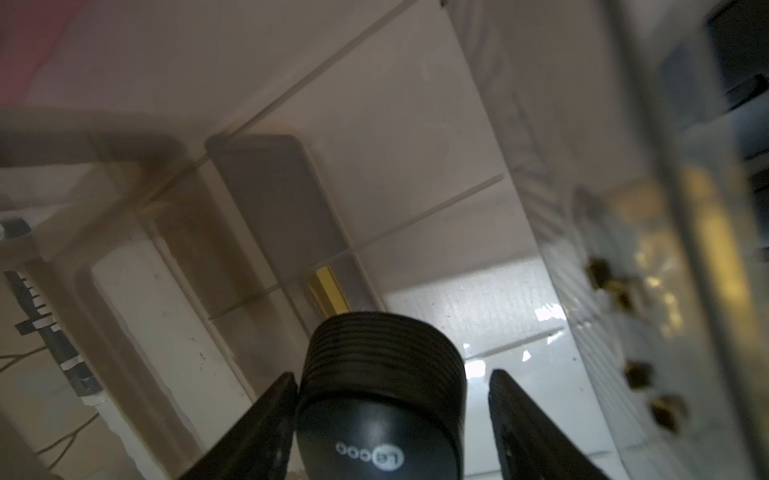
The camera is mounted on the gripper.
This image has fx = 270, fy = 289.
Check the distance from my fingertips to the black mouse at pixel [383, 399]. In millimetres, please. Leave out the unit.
25
